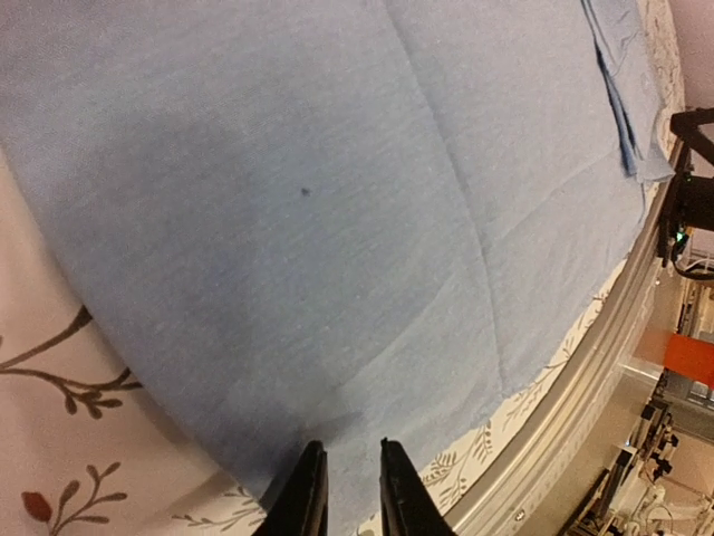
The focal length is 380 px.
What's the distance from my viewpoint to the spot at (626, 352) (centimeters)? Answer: Roughly 29.6 centimeters from the viewpoint.
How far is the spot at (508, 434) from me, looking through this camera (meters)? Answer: Looks like 0.176 meters.
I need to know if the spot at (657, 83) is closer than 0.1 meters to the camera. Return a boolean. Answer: false
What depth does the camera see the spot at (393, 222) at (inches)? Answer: 3.9 inches or so.
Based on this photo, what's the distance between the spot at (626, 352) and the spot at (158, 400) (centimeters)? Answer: 38.4 centimeters or so.
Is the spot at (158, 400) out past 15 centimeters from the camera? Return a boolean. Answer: false
